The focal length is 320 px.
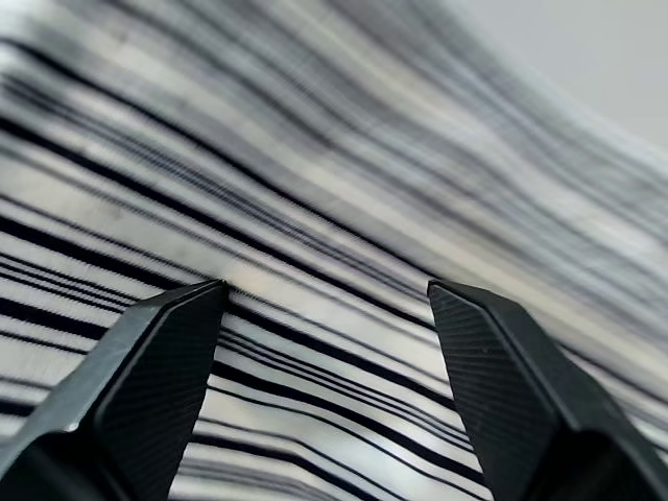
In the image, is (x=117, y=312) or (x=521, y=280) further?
(x=521, y=280)

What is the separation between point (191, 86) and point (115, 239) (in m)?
0.046

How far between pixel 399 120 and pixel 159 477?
0.115m

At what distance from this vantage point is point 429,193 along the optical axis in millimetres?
111

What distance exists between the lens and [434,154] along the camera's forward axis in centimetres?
10.9

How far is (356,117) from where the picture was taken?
0.100 m

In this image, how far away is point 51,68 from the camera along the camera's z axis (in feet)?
0.249

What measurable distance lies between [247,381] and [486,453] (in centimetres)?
7.2

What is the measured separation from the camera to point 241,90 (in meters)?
0.089

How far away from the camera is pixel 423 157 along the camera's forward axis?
0.356 feet

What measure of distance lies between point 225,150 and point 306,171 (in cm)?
2.4

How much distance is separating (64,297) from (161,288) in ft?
0.077

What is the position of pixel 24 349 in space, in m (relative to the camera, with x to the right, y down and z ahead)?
(-0.082, 0.021, 0.083)

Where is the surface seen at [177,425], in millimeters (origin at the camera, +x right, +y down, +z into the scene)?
(-35, 36, 72)

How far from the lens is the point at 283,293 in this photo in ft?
0.341

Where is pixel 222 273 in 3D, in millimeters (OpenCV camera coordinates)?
(-34, 1, 98)

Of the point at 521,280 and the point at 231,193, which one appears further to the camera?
the point at 521,280

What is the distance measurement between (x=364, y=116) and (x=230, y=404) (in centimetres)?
10.3

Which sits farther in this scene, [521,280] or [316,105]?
[521,280]

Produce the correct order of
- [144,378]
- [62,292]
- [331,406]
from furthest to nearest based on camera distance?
[331,406] → [62,292] → [144,378]

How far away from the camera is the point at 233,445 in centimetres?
10.7

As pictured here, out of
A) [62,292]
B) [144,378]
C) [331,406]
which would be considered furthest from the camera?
[331,406]

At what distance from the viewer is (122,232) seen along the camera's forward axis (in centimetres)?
8.7
